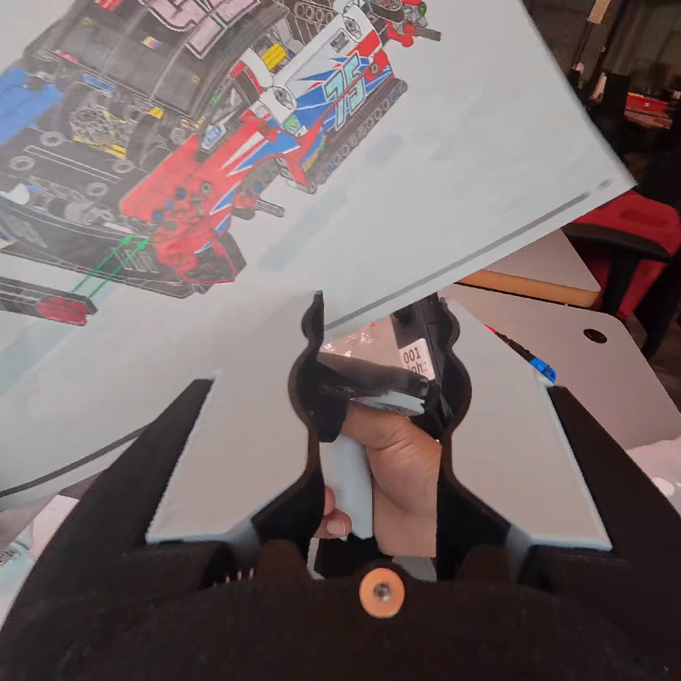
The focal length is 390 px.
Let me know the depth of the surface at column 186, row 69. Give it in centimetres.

About 13.1 centimetres from the camera.

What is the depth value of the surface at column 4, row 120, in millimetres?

It's about 127 millimetres away.

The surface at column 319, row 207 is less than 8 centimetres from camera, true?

No.

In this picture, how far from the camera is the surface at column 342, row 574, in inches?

The depth is 11.2 inches.

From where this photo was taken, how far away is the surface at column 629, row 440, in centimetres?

The depth is 40.6 centimetres.

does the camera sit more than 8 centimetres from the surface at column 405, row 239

Yes.

